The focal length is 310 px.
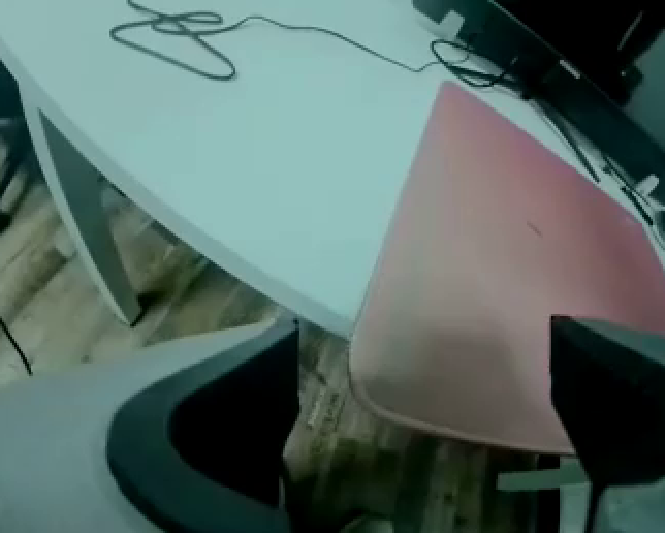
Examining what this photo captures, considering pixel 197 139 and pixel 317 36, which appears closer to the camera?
pixel 197 139

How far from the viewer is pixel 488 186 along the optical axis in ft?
0.816

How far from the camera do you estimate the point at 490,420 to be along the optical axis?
145 mm

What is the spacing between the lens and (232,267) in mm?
163

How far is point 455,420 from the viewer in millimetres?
142

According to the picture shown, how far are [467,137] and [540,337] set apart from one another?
214 mm

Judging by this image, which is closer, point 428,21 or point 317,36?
point 317,36

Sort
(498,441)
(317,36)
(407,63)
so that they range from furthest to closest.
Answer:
(407,63) > (317,36) > (498,441)

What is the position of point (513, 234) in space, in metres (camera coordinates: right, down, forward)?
(0.145, -0.020, 0.227)

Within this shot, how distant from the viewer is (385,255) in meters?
0.178

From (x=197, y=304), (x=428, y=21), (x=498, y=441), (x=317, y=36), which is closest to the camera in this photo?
(x=498, y=441)

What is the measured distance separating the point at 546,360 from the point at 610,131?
613 millimetres

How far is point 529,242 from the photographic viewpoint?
22.8cm

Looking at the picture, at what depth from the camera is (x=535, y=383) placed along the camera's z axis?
0.163 metres

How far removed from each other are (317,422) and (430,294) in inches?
31.30

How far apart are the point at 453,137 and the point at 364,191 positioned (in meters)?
0.141

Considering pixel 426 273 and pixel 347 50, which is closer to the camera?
pixel 426 273

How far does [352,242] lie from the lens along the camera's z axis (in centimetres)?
17.8

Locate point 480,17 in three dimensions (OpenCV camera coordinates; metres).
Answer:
(0.246, -0.450, 0.401)

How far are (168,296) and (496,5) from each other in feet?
3.317

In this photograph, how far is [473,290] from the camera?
18.5cm

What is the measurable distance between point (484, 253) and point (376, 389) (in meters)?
0.123

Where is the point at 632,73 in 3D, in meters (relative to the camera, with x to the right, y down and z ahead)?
(0.471, -0.289, 0.276)
